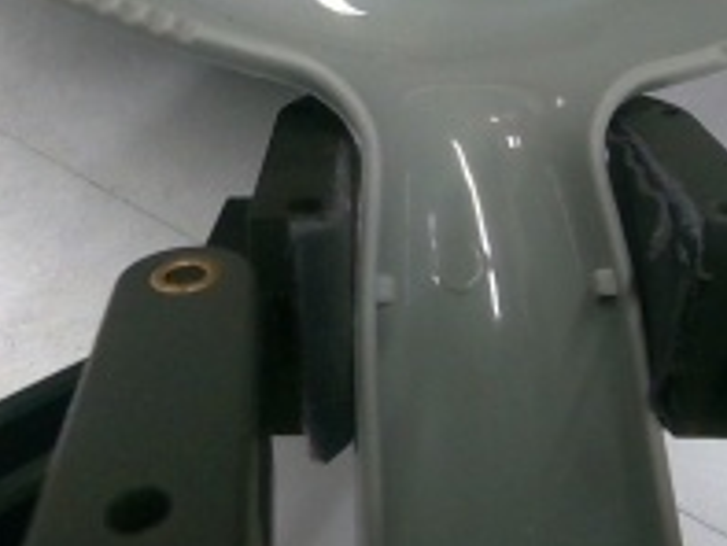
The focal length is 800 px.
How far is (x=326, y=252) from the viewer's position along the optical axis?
0.261 ft

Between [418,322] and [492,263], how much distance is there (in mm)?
11

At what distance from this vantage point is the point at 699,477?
0.119 metres

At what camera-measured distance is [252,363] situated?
0.067 metres

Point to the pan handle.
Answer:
[511, 400]

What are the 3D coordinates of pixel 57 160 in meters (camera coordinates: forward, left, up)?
(0.116, 0.043, 0.016)

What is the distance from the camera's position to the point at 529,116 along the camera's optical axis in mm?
96

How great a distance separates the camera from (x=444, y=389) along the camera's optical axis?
0.082 m

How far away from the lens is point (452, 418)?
8.1cm

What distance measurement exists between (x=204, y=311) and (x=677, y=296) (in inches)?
1.82

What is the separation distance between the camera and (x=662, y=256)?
0.269ft

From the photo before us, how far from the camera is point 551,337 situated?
8.4 cm

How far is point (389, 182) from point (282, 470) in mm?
42

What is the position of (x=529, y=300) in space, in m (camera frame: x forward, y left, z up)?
(0.086, -0.018, -0.003)

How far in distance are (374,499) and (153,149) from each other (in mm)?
65

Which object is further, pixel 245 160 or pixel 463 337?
pixel 245 160

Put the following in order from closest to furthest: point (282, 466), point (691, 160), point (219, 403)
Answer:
point (219, 403) → point (691, 160) → point (282, 466)
